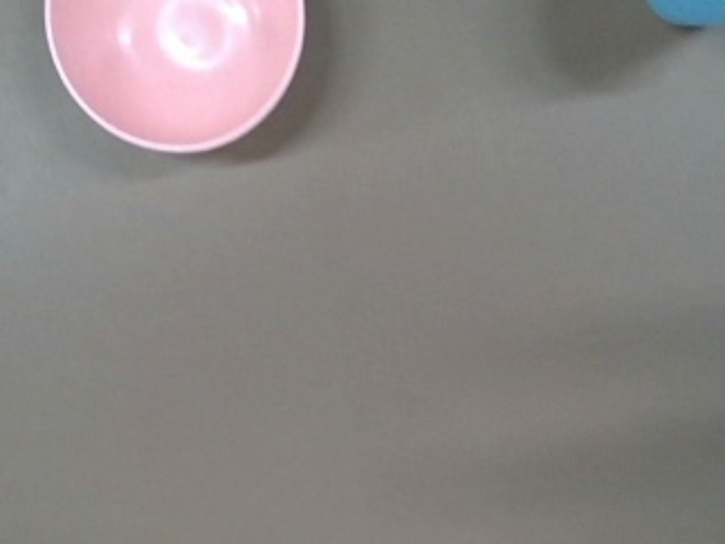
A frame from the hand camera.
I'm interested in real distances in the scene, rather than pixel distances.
* **the point at (441,171) → the point at (218,133) length:** 13.2 cm.
* **the point at (252,500) depth:** 54.1 cm.
* **camera depth of the point at (382,95):** 52.0 cm.
* **depth at the point at (649,437):** 54.4 cm.
* **camera range to the point at (441,171):** 52.5 cm.
* **3D distance between the point at (252,500) and the point at (250,225):** 17.3 cm.
